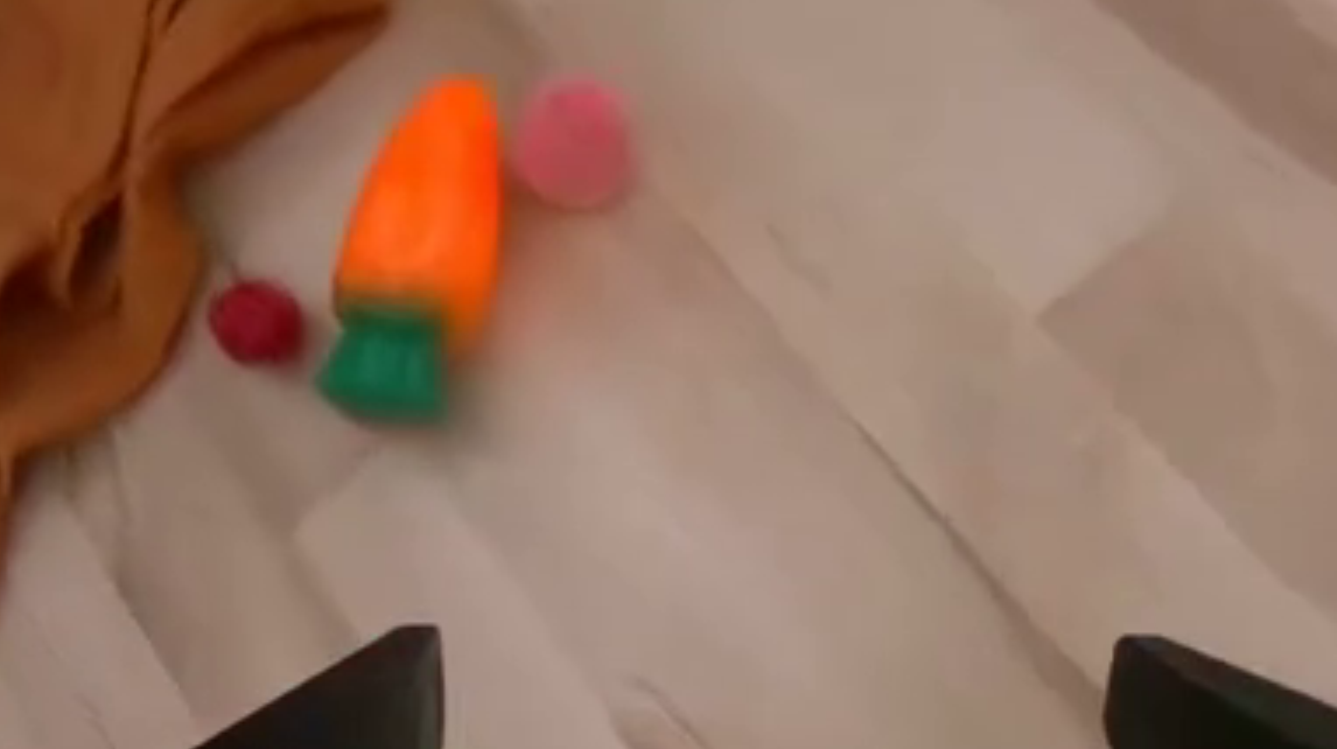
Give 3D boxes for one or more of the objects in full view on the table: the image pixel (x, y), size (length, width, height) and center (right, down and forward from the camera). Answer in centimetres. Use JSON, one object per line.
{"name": "orange toy carrot", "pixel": [418, 264], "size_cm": [8.8, 3.3, 3.5], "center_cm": [-5.7, -2.9, 29.3]}
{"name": "pink ball", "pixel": [568, 145], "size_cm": [3.0, 2.7, 2.4], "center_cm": [-2.4, -5.7, 29.9]}
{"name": "small red berry", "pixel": [253, 320], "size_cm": [2.2, 2.0, 1.8], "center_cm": [-10.8, -1.3, 30.9]}

